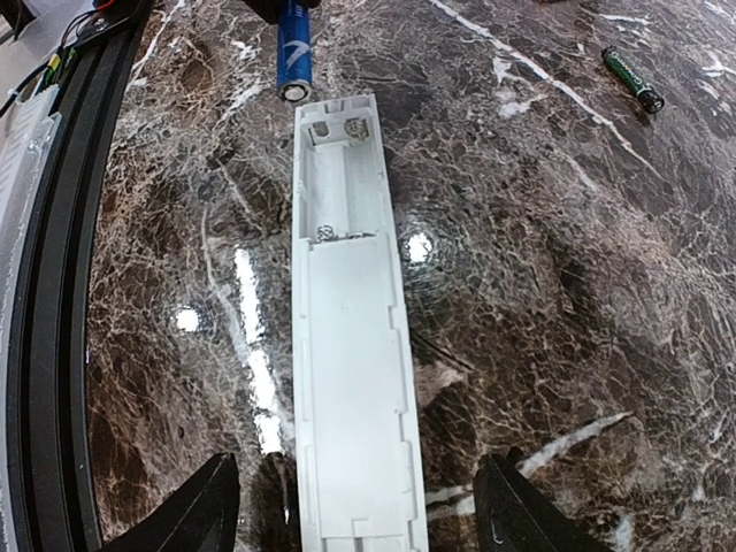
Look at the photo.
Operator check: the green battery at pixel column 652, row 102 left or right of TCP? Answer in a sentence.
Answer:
Relative to my fingers, the green battery at pixel column 652, row 102 is on my right.
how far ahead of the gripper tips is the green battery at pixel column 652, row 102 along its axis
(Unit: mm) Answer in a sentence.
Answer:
Ignoring sideways offset, the green battery at pixel column 652, row 102 is ahead of the fingertips along the approach axis by 93 millimetres.
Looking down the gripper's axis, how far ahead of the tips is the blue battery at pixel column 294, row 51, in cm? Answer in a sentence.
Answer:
The gripper's remaining advance to be level with the blue battery at pixel column 294, row 51 is 5.3 centimetres.
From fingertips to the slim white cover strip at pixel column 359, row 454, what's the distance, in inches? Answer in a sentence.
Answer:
The straight-line distance between the gripper tips and the slim white cover strip at pixel column 359, row 454 is 0.6 inches.
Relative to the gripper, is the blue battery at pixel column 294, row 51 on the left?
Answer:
Yes
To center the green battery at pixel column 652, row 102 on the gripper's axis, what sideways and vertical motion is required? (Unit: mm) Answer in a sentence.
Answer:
To line the gripper up with the green battery at pixel column 652, row 102 in its own frame, it should move 135 millimetres right and 102 millimetres up.
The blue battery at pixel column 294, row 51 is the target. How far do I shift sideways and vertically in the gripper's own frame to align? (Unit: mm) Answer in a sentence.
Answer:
To center the blue battery at pixel column 294, row 51 on the tool axis, the gripper moves 18 millimetres left and 102 millimetres up.
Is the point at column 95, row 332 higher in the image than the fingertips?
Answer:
Yes.
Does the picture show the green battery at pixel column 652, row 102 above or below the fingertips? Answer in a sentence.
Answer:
In the picture, the green battery at pixel column 652, row 102 is above the fingertips.
